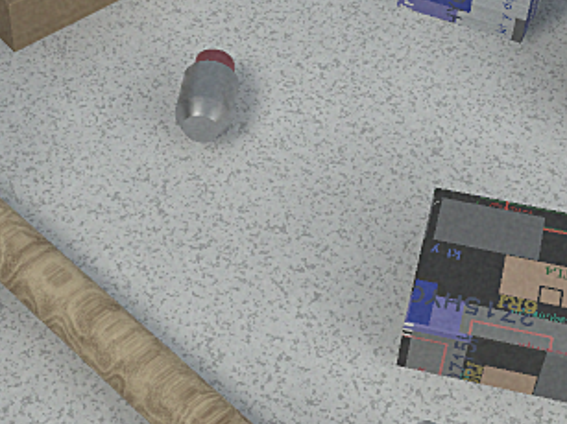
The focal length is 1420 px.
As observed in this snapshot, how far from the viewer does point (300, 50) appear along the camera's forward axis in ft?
2.153

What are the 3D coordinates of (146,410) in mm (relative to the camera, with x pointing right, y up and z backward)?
(-49, -71, -503)

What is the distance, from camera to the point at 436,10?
0.670 metres

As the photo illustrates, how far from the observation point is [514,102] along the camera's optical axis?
63.9cm

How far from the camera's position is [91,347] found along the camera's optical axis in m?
0.515

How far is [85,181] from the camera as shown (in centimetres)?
59.7

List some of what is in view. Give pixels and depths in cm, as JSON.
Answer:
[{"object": "hammer", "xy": [193, 421], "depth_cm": 49.2}, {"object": "plug", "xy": [207, 96], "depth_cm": 59.8}]

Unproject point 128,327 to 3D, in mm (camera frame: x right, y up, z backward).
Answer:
(-57, -42, -516)

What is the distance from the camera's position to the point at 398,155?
614 millimetres

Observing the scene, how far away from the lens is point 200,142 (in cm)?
61.5

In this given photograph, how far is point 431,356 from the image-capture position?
0.531 m
